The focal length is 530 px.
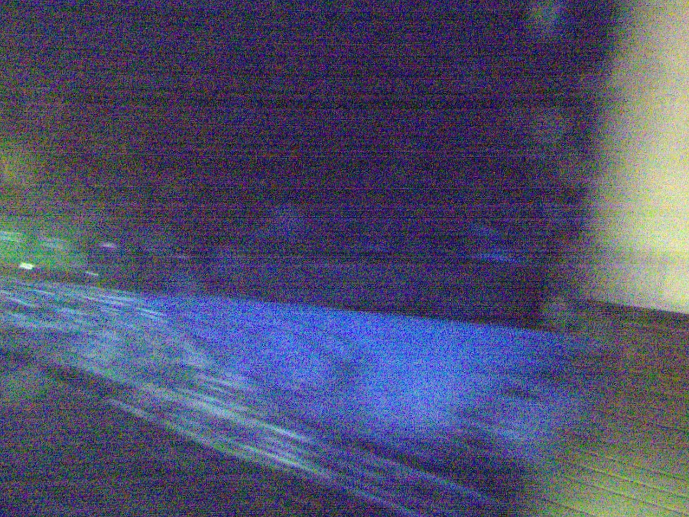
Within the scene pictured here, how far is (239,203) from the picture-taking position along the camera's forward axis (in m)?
15.9

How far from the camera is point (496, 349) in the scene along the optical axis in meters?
8.89

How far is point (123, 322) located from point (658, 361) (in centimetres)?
799

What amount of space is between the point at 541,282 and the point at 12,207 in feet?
45.4

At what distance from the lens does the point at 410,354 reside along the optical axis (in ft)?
25.9

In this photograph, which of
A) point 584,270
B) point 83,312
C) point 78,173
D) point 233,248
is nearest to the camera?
point 83,312

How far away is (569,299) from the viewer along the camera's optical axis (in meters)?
13.0

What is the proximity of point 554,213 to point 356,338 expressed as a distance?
6819 millimetres

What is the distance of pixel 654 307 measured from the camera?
321 centimetres

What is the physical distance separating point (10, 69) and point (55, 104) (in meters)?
2.74

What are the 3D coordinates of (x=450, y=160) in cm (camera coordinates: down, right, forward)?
(-293, 331, 1647)

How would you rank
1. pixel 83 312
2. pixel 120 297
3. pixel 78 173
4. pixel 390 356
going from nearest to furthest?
pixel 390 356
pixel 83 312
pixel 120 297
pixel 78 173

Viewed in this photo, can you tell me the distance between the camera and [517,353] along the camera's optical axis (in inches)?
346

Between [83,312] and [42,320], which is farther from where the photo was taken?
[83,312]

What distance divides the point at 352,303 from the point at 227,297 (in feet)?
10.1

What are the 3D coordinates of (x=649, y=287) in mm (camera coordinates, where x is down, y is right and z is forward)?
(177, 1922, 3247)

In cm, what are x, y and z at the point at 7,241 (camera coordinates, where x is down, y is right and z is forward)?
(-39, -814, 1360)

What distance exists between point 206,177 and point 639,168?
1445cm

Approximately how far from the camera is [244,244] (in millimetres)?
14215

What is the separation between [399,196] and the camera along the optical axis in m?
15.7

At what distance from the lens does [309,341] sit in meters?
8.46

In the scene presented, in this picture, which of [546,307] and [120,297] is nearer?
[120,297]

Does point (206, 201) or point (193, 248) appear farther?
point (206, 201)
